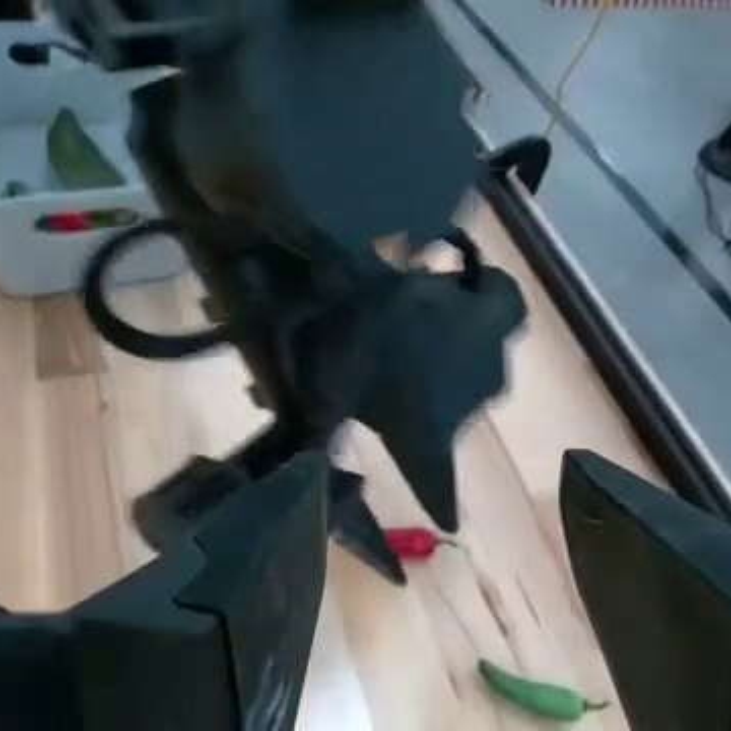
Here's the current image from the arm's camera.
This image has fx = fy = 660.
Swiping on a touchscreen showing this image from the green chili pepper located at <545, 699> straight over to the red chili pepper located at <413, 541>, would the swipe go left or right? Left.
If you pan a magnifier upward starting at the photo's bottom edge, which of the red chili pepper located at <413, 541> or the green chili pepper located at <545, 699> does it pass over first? The green chili pepper.
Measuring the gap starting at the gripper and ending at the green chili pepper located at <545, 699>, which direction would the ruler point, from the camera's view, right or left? Right.
